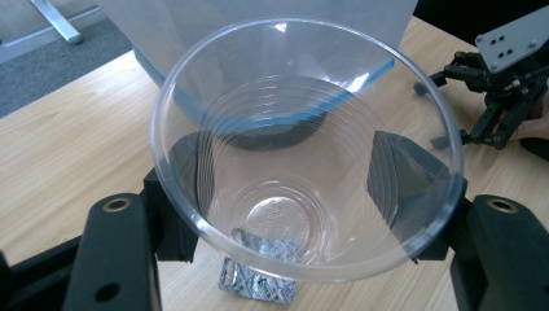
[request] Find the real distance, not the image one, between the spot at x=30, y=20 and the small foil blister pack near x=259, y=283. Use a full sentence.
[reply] The straight-line distance between the spot at x=30, y=20 and the small foil blister pack near x=259, y=283 is 74.3 inches.
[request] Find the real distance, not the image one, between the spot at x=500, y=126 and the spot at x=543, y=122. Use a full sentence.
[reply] The straight-line distance between the spot at x=500, y=126 and the spot at x=543, y=122 is 1.9 inches.
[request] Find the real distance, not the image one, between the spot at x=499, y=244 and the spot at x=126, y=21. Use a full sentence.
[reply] The straight-line distance between the spot at x=499, y=244 and the spot at x=126, y=21 is 8.7 inches.
